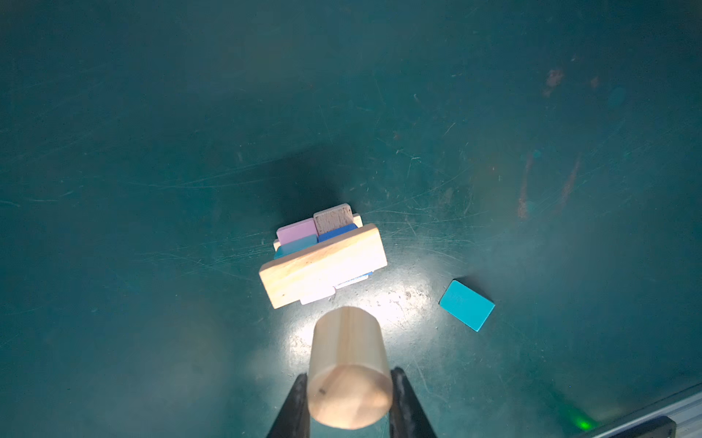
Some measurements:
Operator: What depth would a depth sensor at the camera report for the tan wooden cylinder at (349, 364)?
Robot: roughly 8.3 centimetres
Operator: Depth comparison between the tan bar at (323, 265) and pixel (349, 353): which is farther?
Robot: the tan bar at (323, 265)
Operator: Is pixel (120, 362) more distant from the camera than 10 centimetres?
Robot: yes
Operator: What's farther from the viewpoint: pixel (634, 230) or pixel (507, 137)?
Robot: pixel (634, 230)
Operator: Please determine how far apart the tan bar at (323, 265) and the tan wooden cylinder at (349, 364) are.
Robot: roughly 7.2 centimetres
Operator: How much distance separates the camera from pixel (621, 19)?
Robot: roughly 21.2 centimetres
